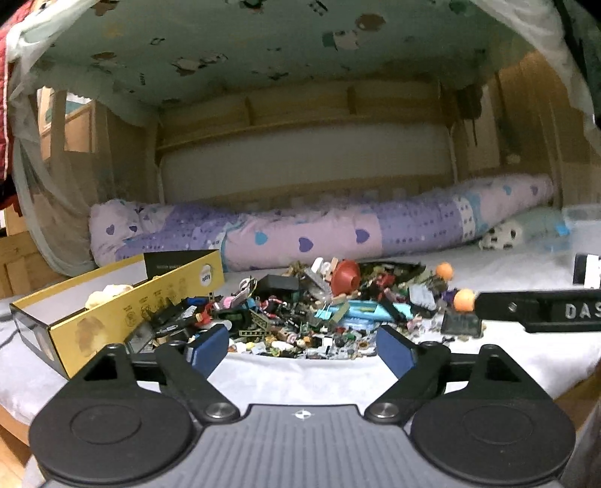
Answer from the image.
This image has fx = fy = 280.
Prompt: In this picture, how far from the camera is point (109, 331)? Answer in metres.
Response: 0.380

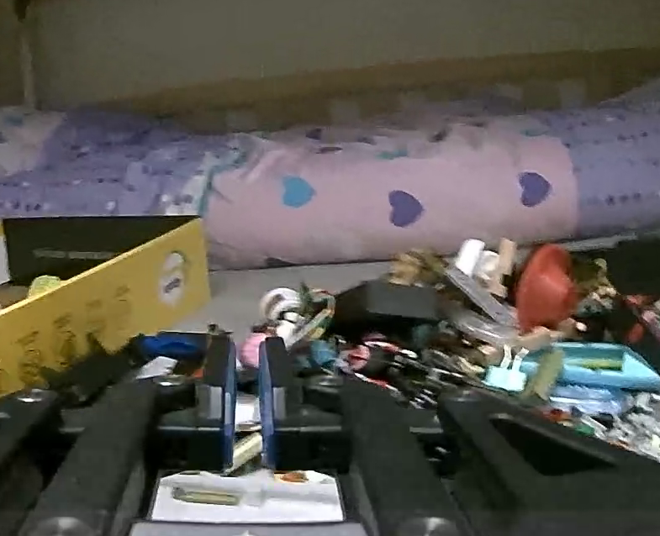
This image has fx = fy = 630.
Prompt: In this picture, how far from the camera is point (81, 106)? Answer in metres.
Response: 1.596

